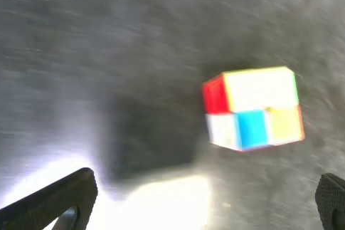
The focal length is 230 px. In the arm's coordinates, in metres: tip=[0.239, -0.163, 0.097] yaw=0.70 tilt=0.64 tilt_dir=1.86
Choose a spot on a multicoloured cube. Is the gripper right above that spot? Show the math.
Multicoloured cube: at (252, 109)
Going straight down, the gripper lands at: (175, 149)
Error right in the image: about 0.044 m
Error up in the image: about 0.032 m
Image right, in the arm's axes = (cos(yaw), sin(yaw)) = (cos(0.70), sin(0.70)) = (0.765, 0.644)
Image up, in the arm's axes = (-sin(yaw), cos(yaw)) = (-0.644, 0.765)
Move = error right * image right + error up * image up = 0.044 * (0.765, 0.644) + 0.032 * (-0.644, 0.765) = (0.013, 0.053) m
New position = tip + move = (0.239, -0.163) + (0.013, 0.053) = (0.252, -0.110) m
Distance to move = sqrt(0.013^2 + 0.053^2) = 0.055 m
Lined up (within 0.02 m)? 0.055 >= 0.02, so no
